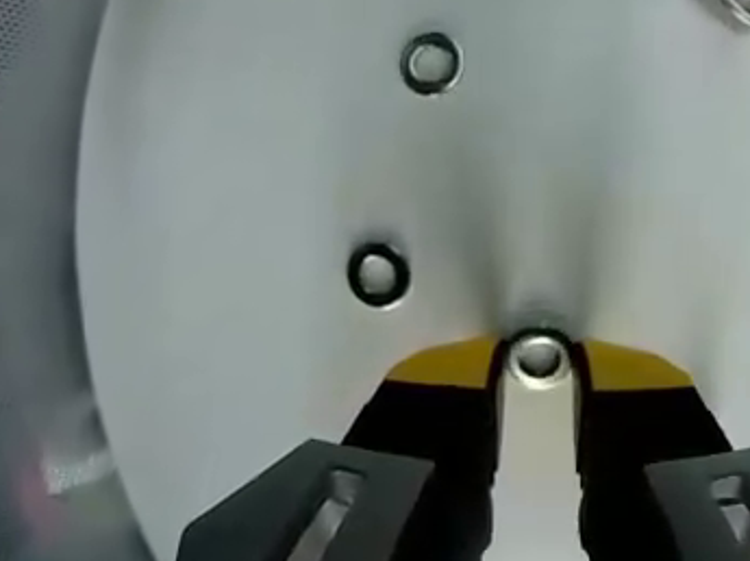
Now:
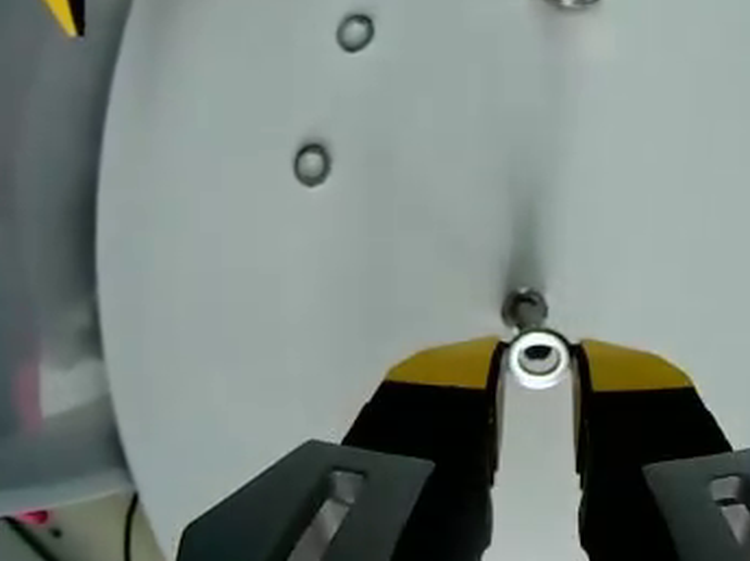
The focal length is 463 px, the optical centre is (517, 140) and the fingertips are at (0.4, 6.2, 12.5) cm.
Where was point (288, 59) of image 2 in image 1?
[333, 82]
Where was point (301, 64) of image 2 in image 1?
[351, 88]
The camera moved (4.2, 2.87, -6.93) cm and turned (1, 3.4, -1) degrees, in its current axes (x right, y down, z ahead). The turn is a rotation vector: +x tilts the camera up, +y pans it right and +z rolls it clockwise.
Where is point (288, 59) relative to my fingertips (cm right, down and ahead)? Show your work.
In image 1: (333, 82)
Lens distortion: too large to triangulate
Estimated depth ≈ 19.9 cm
Right of the camera ≈ -10.9 cm
Down from the camera ≈ -3.9 cm
Offset = (right, down, depth) - fingertips = (-10.9, -3.9, 19.9) - (0.4, 6.2, 12.5) = (-11.3, -10.1, 7.4) cm
If I closed now, would that point be between the fingertips? no
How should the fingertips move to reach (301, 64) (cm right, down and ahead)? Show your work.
In image 1: (351, 88)
Lens distortion: too large to triangulate
Estimated depth ≈ 19.9 cm
Right of the camera ≈ -10.2 cm
Down from the camera ≈ -3.6 cm
Offset = (right, down, depth) - fingertips = (-10.2, -3.6, 19.9) - (0.4, 6.2, 12.5) = (-10.6, -9.8, 7.4) cm
If I closed now, would that point be between the fingertips? no
